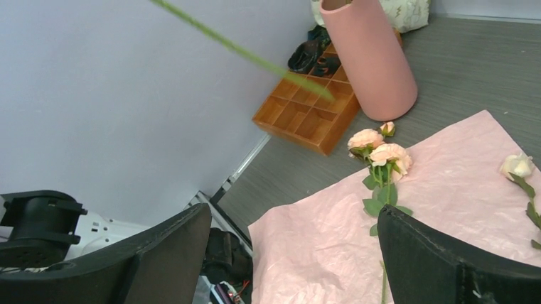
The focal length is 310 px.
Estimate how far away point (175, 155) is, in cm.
79.1
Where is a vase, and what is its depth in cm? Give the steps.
Location: (357, 23)
Edges: (343, 66), (397, 41)
Span in the image = √((397 - 343)² + (66 - 41)²) = 60 px
Actual span ≈ 10.3 cm
Depth = focal length · actual span / span in the image = 310 · 10.3 / 60 = 53.2 cm
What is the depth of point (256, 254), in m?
0.658
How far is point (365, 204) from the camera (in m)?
0.560
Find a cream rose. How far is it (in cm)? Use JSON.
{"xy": [517, 165], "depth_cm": 45.9}
